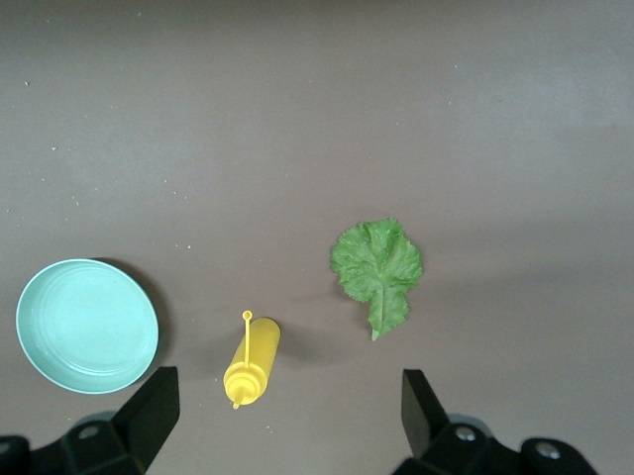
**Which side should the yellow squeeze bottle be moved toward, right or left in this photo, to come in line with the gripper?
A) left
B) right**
B) right

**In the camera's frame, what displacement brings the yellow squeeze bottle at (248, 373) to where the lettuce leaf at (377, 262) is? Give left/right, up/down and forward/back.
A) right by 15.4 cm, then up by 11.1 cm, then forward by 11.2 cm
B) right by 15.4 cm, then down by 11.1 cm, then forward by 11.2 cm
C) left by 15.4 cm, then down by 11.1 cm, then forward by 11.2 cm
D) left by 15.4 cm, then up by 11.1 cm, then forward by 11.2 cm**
A) right by 15.4 cm, then up by 11.1 cm, then forward by 11.2 cm

